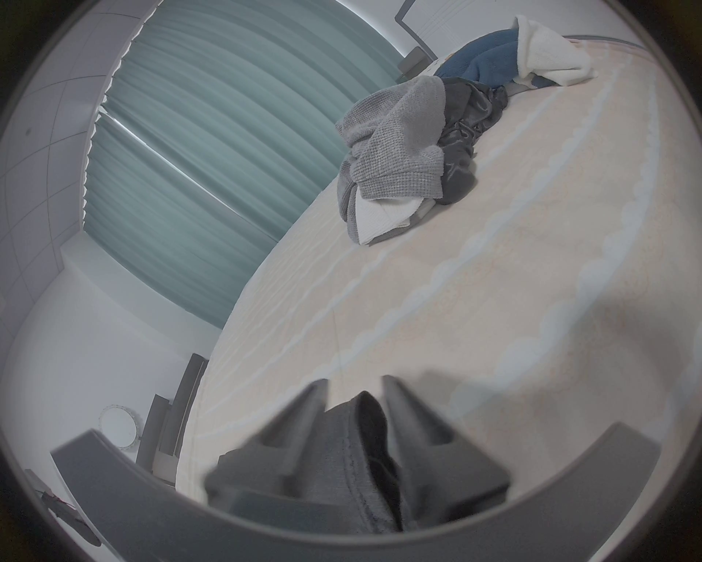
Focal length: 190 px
The distance between the lens and the surface at x=430, y=174 is 14.2 centimetres.
Taking depth into account, the surface at x=182, y=265 and the surface at x=221, y=144 are 130.8 centimetres apart.
Between the surface at x=374, y=329 and the surface at x=482, y=292, the distance is 8.6 centimetres.
The z-distance from the camera to the surface at x=374, y=329 is 15.3 centimetres.
Of the pair the surface at x=182, y=265 and the surface at x=221, y=144, the one farther out is the surface at x=182, y=265.
